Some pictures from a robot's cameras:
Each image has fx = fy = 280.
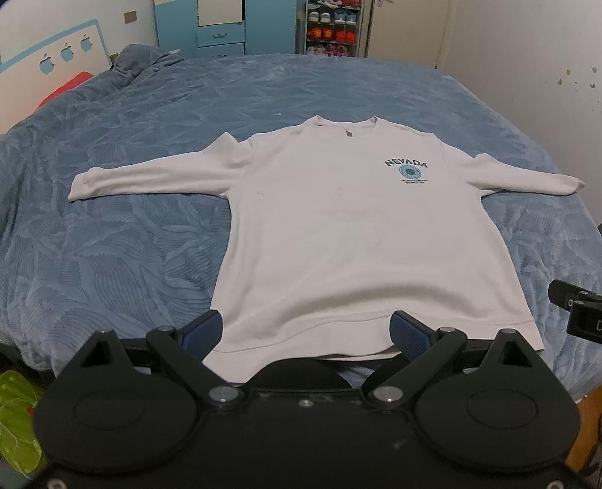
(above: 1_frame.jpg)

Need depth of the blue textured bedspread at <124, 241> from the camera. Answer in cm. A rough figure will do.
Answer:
Somewhere near 41 centimeters.
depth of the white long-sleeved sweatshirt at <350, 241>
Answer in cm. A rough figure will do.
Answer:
The depth is 43 centimeters.
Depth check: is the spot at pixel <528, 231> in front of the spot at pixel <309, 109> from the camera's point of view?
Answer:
Yes.
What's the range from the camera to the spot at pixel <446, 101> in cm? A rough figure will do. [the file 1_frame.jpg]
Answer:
The spot at pixel <446, 101> sits about 83 centimeters away.
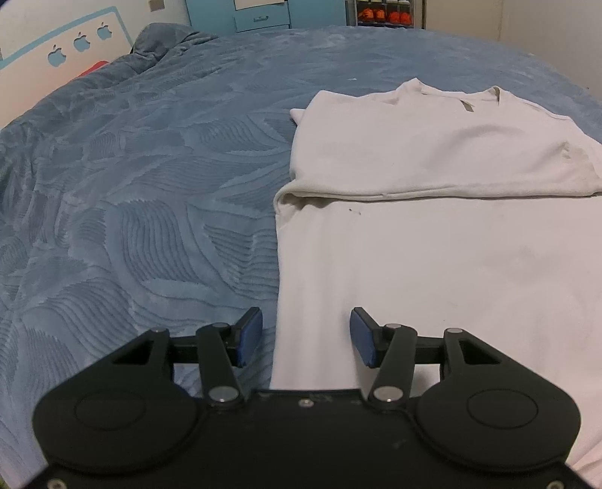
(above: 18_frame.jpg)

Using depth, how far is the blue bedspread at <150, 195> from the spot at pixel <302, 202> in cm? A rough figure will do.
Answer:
It's about 18 centimeters.
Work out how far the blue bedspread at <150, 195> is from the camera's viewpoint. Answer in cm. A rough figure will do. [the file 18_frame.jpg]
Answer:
Depth: 29 centimeters.
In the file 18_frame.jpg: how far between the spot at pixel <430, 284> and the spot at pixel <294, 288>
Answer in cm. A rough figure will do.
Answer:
Straight line: 9 centimeters.
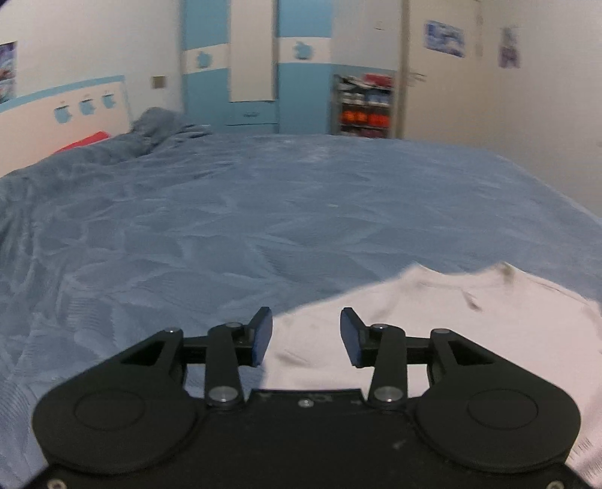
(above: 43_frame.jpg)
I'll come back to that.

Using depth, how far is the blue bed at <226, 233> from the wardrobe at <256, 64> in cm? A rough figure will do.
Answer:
185 centimeters or so.
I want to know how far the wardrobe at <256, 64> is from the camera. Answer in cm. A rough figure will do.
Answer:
Close to 175 centimeters.
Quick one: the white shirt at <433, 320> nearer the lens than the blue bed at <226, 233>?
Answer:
Yes.
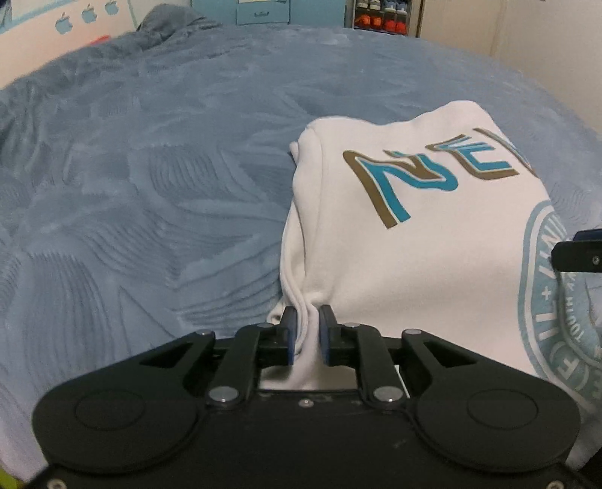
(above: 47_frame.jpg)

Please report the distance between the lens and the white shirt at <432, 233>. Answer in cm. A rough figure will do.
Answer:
Roughly 16 centimeters.
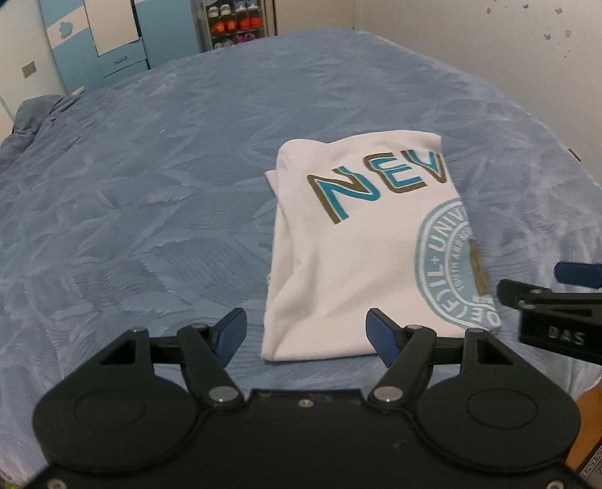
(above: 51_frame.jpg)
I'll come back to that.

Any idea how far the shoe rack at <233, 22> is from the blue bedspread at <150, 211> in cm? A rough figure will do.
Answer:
230 centimeters or so.
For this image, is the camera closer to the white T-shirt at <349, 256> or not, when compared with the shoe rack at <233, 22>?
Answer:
Yes.
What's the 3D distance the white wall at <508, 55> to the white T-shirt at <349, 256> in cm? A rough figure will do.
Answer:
160 centimeters
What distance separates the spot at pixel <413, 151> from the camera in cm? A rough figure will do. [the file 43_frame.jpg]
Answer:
Roughly 97 centimeters from the viewpoint.
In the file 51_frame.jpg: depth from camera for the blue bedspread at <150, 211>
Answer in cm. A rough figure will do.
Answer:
Roughly 32 centimeters.
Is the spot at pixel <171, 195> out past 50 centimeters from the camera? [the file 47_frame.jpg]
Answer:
No.
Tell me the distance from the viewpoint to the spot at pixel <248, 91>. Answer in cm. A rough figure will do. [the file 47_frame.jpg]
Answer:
41 centimeters from the camera.
